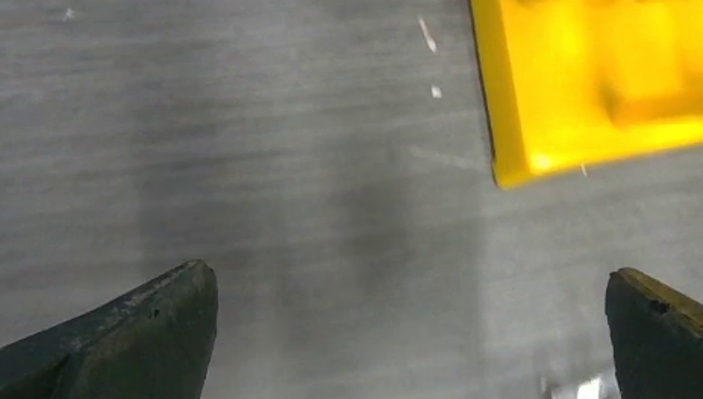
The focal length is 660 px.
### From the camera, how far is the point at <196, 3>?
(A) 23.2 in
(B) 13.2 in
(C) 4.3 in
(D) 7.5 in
D

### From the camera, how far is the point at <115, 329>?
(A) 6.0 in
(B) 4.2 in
B

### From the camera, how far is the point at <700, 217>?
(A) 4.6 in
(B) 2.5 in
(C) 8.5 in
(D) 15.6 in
C

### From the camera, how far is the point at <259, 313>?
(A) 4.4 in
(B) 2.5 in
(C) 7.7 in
C

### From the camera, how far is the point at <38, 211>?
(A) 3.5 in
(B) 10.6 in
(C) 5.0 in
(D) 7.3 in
D

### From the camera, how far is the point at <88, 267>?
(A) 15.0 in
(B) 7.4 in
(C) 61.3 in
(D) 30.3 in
B

